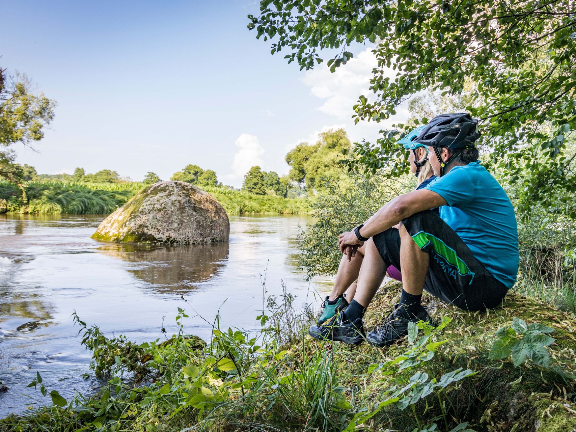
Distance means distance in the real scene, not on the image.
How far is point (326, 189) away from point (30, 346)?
17.6 ft

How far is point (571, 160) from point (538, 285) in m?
1.38

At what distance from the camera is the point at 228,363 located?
236 centimetres

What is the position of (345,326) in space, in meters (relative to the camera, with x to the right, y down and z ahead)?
(0.41, 0.79, 2.80)

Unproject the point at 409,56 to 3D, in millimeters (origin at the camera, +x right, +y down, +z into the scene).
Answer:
(1417, -1852, 4525)

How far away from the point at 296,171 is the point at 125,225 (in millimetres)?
54522

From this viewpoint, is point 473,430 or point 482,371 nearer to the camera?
point 473,430

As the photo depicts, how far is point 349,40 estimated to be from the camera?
3.93 meters

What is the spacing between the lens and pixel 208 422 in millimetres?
1894

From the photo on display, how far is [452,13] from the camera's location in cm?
384

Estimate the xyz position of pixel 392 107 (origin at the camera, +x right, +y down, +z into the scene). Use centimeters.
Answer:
(124, -128, 462)

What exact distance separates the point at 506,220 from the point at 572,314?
2.51 feet

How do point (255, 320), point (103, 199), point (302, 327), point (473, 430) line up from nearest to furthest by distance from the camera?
point (473, 430) → point (302, 327) → point (255, 320) → point (103, 199)

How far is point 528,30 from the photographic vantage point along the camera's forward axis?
14.6 ft

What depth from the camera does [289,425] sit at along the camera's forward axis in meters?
1.78

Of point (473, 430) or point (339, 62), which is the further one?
point (339, 62)

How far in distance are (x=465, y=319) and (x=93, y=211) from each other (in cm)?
2780

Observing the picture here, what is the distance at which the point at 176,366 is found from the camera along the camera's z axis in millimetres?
2929

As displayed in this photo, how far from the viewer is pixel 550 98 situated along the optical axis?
3.87 m

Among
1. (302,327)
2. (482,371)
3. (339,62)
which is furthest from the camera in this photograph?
(339,62)

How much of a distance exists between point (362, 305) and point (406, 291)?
1.22ft

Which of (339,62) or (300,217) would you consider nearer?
(339,62)

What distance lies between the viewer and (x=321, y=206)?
7712 millimetres
